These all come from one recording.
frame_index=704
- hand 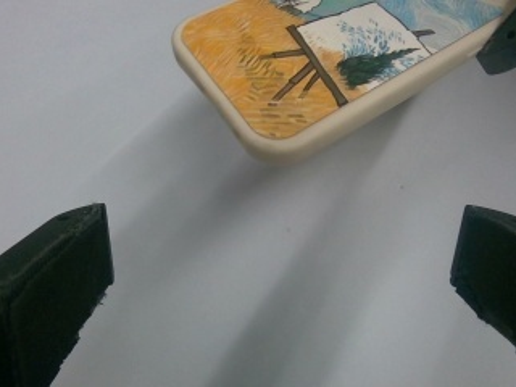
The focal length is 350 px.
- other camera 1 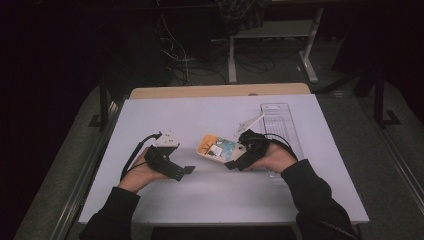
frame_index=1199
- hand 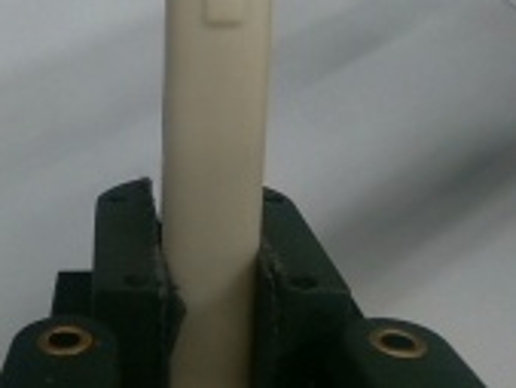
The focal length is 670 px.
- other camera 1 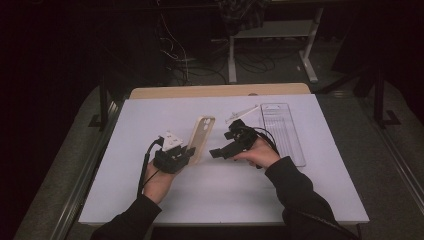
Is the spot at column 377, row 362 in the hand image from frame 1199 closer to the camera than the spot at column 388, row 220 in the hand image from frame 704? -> yes
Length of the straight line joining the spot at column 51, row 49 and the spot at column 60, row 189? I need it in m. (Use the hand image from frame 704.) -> about 0.126 m
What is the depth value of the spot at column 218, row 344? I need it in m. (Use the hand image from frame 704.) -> about 0.163 m
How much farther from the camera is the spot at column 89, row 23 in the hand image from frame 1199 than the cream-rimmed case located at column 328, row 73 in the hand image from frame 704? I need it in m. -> 0.145 m
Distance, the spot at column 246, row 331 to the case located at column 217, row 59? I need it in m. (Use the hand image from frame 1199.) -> about 0.034 m
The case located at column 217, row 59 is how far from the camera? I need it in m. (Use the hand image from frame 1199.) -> about 0.076 m
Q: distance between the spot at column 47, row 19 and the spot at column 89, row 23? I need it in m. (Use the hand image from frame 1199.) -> about 0.018 m
